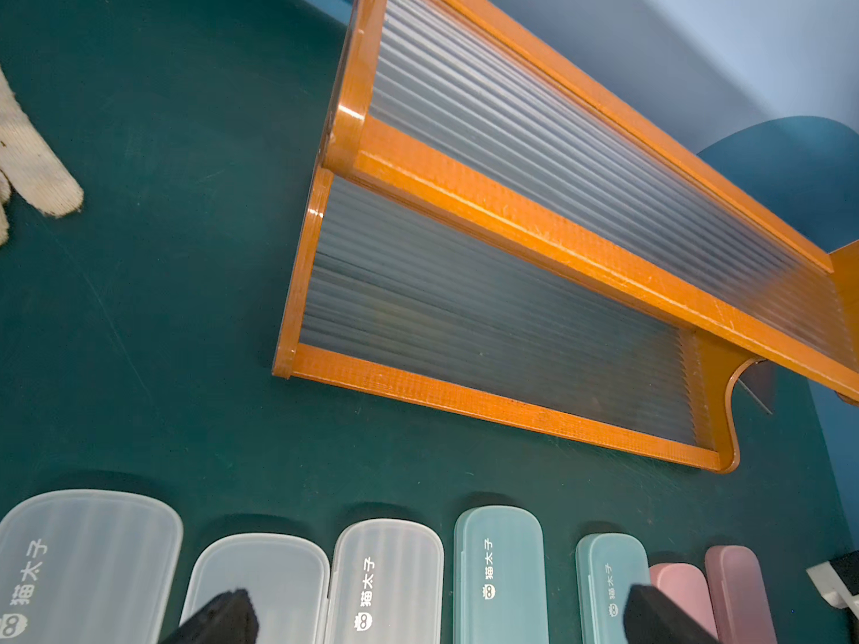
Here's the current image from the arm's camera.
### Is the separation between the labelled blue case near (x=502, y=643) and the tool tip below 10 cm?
no

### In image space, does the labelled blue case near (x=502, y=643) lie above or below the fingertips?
below

